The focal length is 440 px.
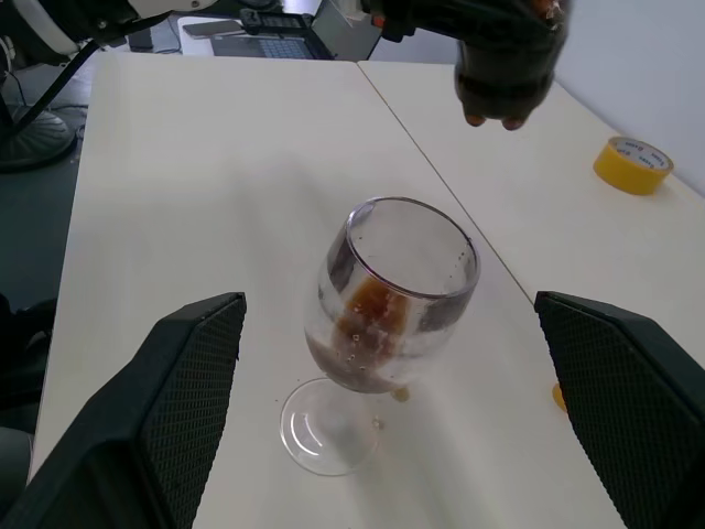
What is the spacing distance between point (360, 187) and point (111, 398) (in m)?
0.430

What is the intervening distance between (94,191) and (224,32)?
2.485 feet

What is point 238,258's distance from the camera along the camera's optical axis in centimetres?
38.3

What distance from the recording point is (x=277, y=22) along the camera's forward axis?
3.436ft

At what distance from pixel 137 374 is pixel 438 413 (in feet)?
0.924

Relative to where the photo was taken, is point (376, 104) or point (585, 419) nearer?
point (585, 419)

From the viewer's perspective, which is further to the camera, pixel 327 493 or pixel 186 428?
pixel 327 493

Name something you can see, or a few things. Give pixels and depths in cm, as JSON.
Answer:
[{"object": "yellow tape roll", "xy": [631, 164], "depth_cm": 54.2}]

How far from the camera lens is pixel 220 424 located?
84 millimetres

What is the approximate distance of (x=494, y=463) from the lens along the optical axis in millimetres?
295

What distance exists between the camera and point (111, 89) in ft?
1.754

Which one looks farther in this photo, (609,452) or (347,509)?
(347,509)

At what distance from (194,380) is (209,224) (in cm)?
35.4

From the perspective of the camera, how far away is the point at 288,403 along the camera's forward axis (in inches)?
11.94

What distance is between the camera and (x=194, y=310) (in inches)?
3.39

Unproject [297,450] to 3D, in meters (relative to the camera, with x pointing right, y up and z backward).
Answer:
(-0.032, -0.122, -0.284)

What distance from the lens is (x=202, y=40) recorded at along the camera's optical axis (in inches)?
38.29

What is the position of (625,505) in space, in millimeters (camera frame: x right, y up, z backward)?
(46, -40, -72)
